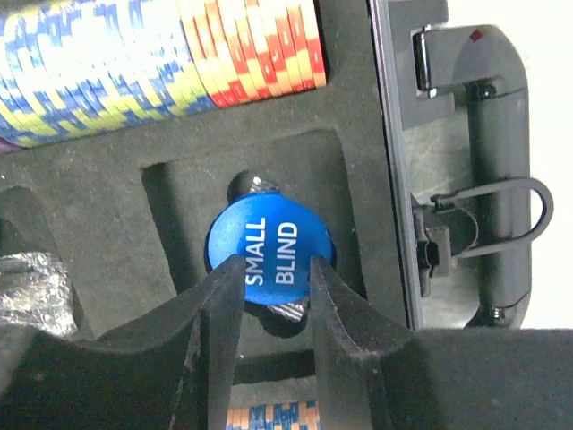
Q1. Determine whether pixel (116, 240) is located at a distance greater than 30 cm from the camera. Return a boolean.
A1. false

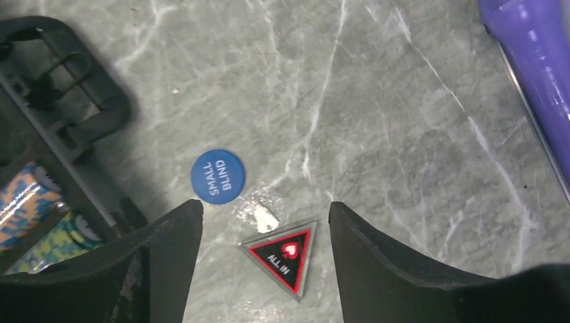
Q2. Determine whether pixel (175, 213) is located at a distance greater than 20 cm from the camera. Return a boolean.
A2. false

